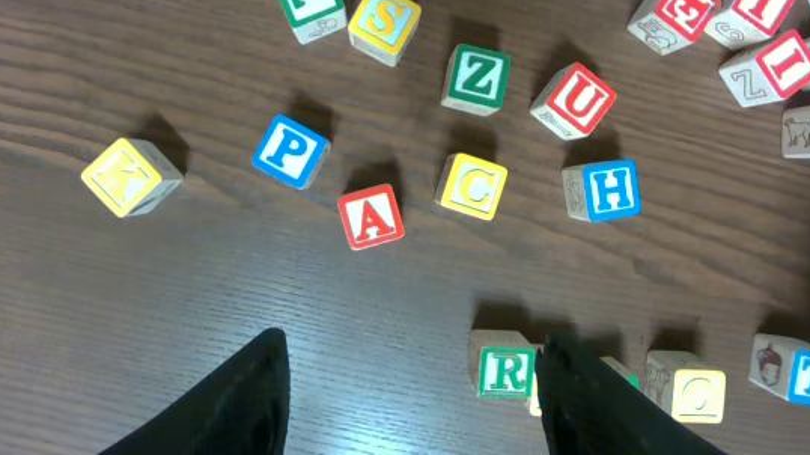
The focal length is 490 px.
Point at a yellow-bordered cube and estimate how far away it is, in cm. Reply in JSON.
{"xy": [130, 177], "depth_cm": 24.7}
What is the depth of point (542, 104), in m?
0.272
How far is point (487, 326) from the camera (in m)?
0.294
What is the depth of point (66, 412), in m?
0.277
